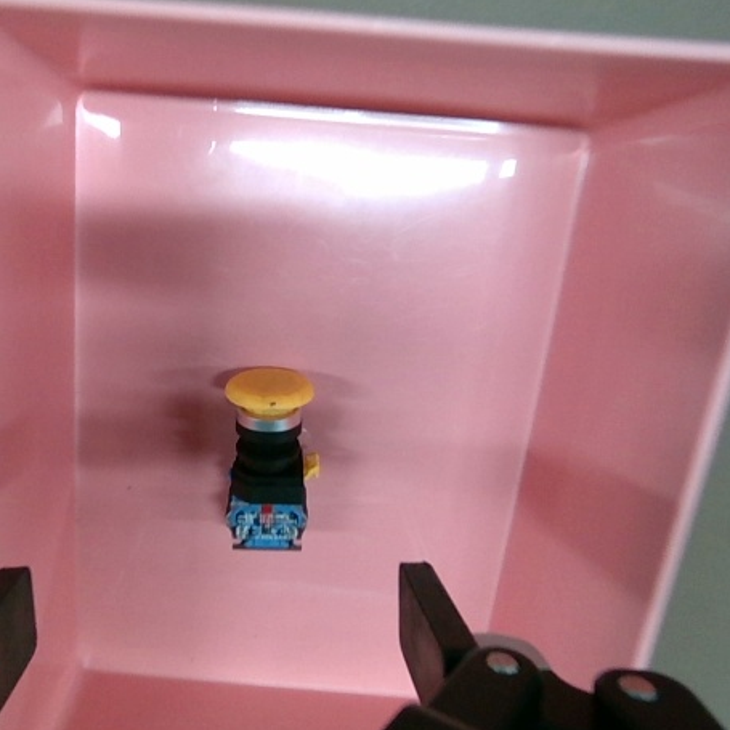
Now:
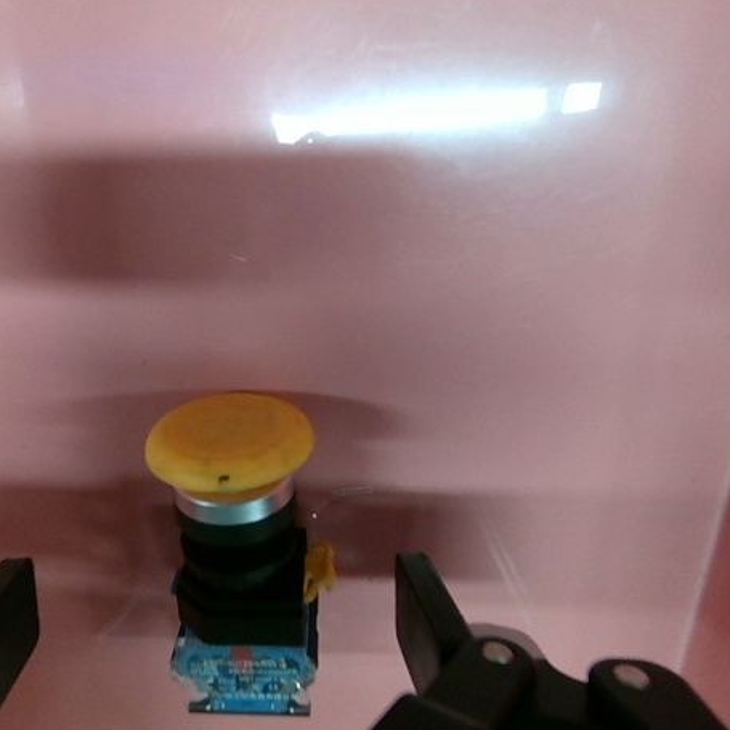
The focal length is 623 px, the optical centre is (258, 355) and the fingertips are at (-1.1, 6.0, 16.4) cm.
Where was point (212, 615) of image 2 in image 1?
[252, 485]
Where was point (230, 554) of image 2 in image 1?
[268, 449]
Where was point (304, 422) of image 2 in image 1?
[308, 382]
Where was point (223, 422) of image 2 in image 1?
[267, 378]
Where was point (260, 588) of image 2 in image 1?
[281, 471]
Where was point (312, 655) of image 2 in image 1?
[305, 512]
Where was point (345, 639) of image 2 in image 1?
[321, 521]
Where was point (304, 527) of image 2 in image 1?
[300, 446]
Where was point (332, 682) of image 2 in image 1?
[312, 547]
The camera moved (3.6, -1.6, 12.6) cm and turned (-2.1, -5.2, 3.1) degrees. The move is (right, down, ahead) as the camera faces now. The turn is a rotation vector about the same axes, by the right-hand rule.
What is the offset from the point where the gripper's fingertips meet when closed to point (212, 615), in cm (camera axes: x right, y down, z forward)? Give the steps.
Same point in image 1: (252, 485)
Lens distortion: small
Corrected for the turn = (252, 485) rotated by (2.1, 5.2, -3.1) degrees = (315, 460)
Shift in y = 460 - 615 = -155 px
Pixels from centre = 460 - 355 = 105 px
Depth = (focal length · move down - pixels from centre · move ahead) / shift = (623 · (-1.6) - 105 · 12.6) / (-155) = (-996.8 - 1323) / (-155) = -2319.8 / (-155) = 15.0 cm
Right of the camera = (x - centre x) · depth / focal length = (212 - 258) · 15.0 / 623 = -1.1 cm
Down from the camera = (y - centre y) · depth / focal length = (615 - 355) · 15.0 / 623 = 6.3 cm
Offset = (right, down, depth) - fingertips = (-1.1, 6.3, 15.0) - (-1.1, 6.0, 16.4) = (0.0, 0.3, -1.4) cm
Would closing now pinch that exact spot? yes
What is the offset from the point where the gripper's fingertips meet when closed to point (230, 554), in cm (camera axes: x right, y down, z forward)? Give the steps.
Same point in image 1: (268, 449)
Lens distortion: small
Corrected for the turn = (268, 449) rotated by (2.1, 5.2, -3.1) degrees = (329, 424)
Shift in y = 424 - 554 = -130 px
Pixels from centre = 424 - 355 = 69 px
Depth = (focal length · move down - pixels from centre · move ahead) / shift = (623 · (-1.6) - 69 · 12.6) / (-130) = (-996.8 - 869.4) / (-130) = -1866.2 / (-130) = 14.4 cm
Right of the camera = (x - centre x) · depth / focal length = (230 - 258) · 14.4 / 623 = -0.6 cm
Down from the camera = (y - centre y) · depth / focal length = (554 - 355) · 14.4 / 623 = 4.6 cm
Offset = (right, down, depth) - fingertips = (-0.6, 4.6, 14.4) - (-1.1, 6.0, 16.4) = (0.5, -1.4, -2.0) cm
Would closing now pinch that exact spot? maybe
